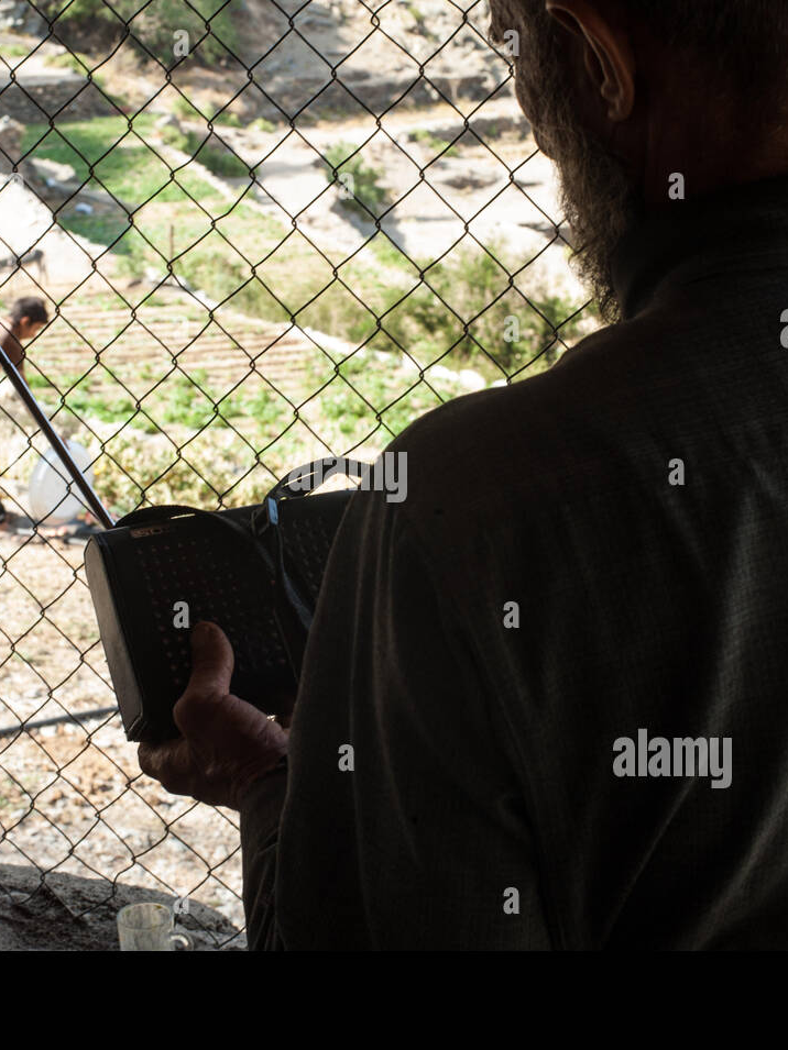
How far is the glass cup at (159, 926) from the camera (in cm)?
178.2
